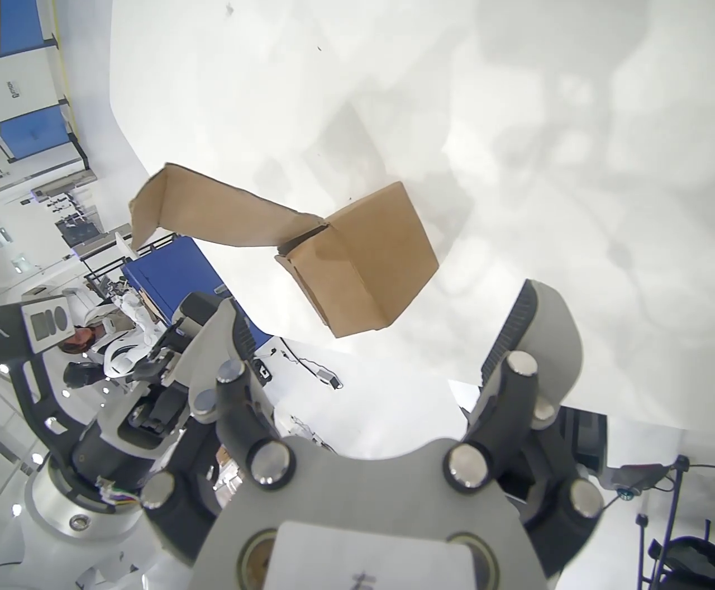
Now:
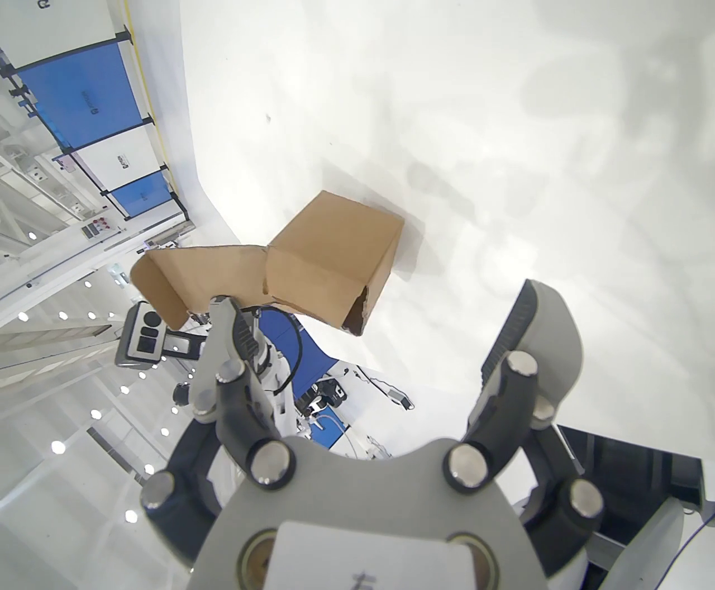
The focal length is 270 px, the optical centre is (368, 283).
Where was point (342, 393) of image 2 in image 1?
[266, 374]
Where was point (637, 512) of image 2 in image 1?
hidden
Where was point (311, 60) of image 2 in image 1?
out of view
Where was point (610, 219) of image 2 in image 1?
[662, 174]
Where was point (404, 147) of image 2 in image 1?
[429, 60]
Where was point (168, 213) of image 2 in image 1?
[63, 158]
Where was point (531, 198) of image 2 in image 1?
[581, 142]
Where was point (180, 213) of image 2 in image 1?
[78, 160]
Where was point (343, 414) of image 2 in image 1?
[267, 395]
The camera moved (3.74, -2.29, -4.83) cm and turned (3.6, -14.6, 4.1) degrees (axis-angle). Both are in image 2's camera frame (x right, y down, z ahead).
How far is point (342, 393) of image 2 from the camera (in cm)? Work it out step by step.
Same point in image 1: (266, 374)
Lens distortion: small
Without the rotation = (266, 374) rotated by (-3.6, 14.6, -4.1) degrees = (345, 392)
Parallax in x = 345 - 342 = 3 px, too small to triangulate
Estimated depth ~ 408.1 cm
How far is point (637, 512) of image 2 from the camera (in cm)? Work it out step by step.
Same point in image 1: hidden, so can't triangulate
Estimated depth ~ 49.9 cm
